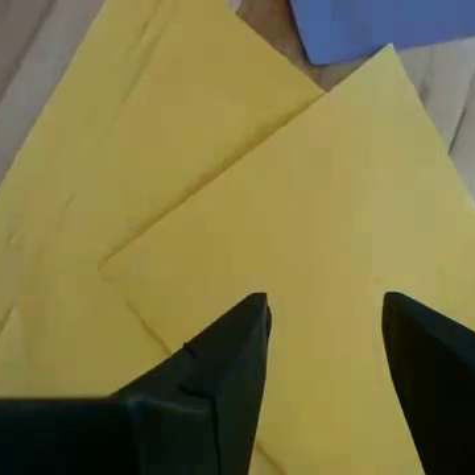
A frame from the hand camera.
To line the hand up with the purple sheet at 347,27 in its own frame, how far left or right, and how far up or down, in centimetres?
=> Right: 2.4 centimetres and up: 9.0 centimetres
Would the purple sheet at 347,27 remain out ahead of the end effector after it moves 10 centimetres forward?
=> Yes
